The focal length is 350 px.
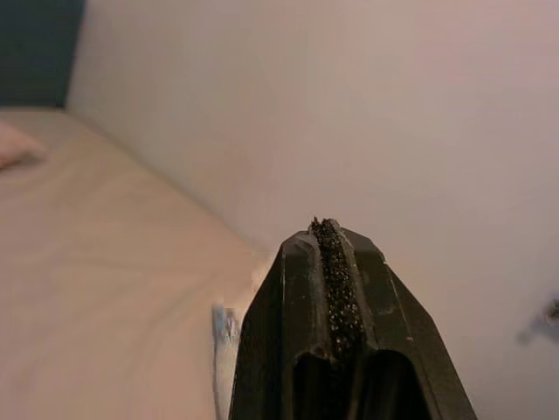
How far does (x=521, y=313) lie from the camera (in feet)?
3.06

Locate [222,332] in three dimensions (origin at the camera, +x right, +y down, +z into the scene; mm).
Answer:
(-125, 268, 769)

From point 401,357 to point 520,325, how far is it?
1110 millimetres

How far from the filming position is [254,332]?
0.223ft

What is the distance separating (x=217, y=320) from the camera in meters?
0.80

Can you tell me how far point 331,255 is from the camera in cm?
8.2

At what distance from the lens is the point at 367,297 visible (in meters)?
0.07

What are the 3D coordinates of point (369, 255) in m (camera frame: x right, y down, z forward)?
(0.020, 0.011, 0.082)

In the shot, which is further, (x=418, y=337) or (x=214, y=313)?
(x=214, y=313)

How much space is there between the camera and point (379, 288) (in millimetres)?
72

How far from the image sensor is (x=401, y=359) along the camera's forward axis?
0.06m

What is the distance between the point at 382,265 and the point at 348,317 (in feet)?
0.06

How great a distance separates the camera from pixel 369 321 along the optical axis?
0.211ft

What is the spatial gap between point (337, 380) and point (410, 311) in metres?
0.02

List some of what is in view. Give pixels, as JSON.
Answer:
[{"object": "plain pale wall", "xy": [349, 105]}]

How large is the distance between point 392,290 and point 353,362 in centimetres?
1.8

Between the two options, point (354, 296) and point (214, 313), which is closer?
point (354, 296)
